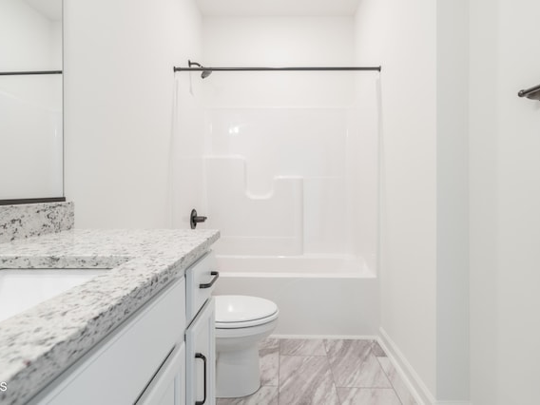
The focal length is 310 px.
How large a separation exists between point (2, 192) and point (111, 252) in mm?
426

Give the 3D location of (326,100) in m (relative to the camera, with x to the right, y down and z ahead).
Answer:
(0.57, -1.02, 3.10)

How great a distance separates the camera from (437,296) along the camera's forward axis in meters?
1.31

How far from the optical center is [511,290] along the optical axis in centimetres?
106

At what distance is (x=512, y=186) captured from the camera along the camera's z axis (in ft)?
3.45

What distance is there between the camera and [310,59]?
3.12 m

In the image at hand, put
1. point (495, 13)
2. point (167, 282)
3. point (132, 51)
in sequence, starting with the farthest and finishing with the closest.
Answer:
point (132, 51) → point (495, 13) → point (167, 282)

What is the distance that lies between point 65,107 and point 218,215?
1.73m

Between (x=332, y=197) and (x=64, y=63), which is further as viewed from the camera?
(x=332, y=197)

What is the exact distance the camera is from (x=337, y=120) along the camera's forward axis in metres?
2.91

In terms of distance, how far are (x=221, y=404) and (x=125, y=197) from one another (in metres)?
1.11

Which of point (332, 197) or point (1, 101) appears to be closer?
point (1, 101)

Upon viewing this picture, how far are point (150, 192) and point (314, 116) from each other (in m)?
1.72

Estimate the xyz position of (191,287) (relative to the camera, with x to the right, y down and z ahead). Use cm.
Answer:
(-20, 22, 82)

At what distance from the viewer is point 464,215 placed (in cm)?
131

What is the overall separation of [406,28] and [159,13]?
4.82 feet

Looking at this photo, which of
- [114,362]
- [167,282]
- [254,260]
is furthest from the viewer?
[254,260]

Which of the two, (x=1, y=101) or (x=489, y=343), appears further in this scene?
(x=489, y=343)

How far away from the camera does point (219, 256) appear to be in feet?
8.97

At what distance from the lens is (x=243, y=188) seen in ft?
9.16

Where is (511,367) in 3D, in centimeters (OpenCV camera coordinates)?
(85, 58, 107)

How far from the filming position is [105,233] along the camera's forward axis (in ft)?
3.50

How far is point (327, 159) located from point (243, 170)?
795 mm
